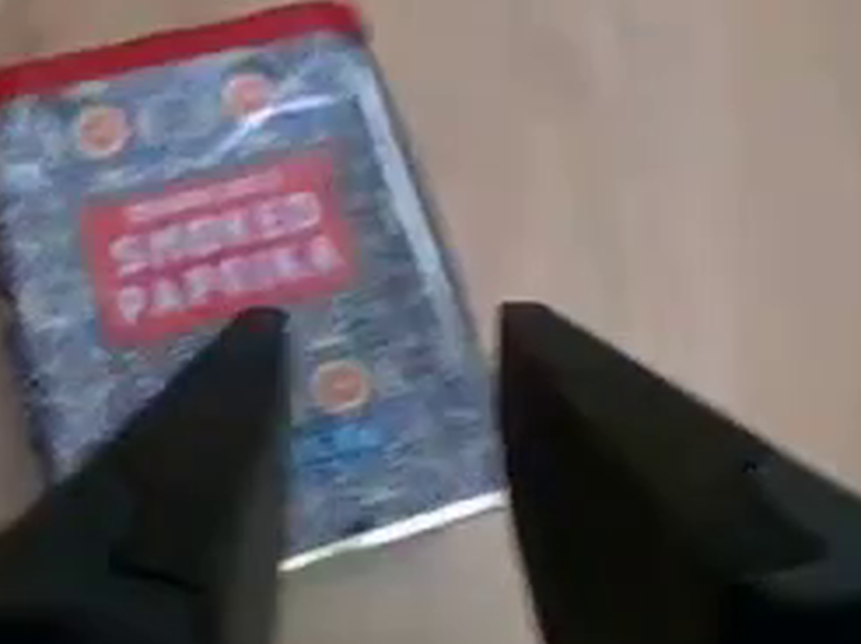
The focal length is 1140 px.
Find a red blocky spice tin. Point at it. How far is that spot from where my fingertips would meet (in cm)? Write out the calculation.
Where the fingertips would meet: pixel (390, 350), depth ~ 10.9 cm
Red blocky spice tin: pixel (194, 180), depth ~ 16.2 cm
Ahead = object depth - fingertip depth = 16.2 - 10.9 = 5.3 cm
Right of the fingertips ~ -2.3 cm
Down from the fingertips ~ -1.5 cm
Straight-line distance = sqrt(ahead**2 + right**2 + down**2) = sqrt(5.3**2 + (-2.3)**2 + (-1.5)**2) = 6.0 cm
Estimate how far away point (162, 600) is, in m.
0.056
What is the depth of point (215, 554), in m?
0.062
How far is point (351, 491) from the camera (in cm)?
14.8
